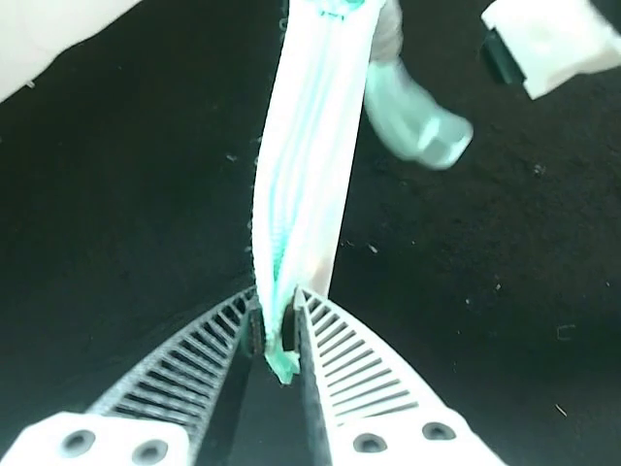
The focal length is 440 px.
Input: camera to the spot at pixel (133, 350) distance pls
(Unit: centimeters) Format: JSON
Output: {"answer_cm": 34.2}
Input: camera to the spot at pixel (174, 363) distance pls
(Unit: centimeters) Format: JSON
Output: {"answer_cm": 9.8}
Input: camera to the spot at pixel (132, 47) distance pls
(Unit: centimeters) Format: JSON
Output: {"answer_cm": 41.0}
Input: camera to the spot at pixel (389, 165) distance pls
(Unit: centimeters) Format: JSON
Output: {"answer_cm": 32.9}
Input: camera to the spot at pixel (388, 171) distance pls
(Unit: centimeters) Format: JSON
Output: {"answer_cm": 32.8}
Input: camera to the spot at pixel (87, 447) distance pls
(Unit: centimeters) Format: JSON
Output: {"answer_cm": 7.4}
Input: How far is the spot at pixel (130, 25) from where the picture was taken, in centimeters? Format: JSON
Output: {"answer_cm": 41.6}
